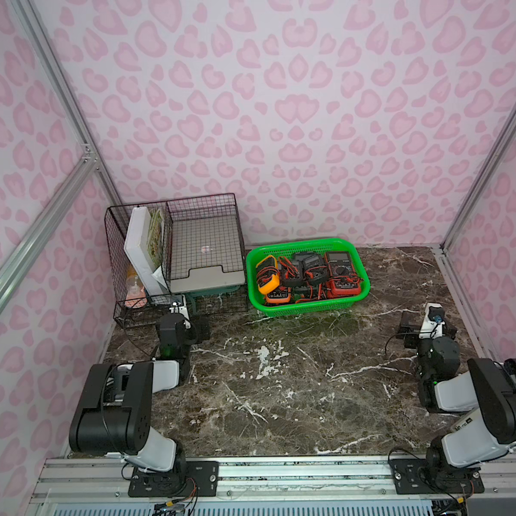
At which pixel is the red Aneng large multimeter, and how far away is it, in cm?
(341, 279), 99.4 cm
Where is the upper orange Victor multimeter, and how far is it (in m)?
(281, 296), 0.990 m
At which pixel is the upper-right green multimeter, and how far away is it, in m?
(309, 268), 1.003 m
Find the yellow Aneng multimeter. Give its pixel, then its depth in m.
(268, 272), 0.974 m
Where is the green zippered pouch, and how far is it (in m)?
(210, 259), 0.916 m
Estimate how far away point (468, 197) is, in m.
1.09
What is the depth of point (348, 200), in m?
1.11
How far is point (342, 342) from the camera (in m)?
0.98
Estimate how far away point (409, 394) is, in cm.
87.5
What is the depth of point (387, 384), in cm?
89.6
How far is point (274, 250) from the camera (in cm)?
111.5
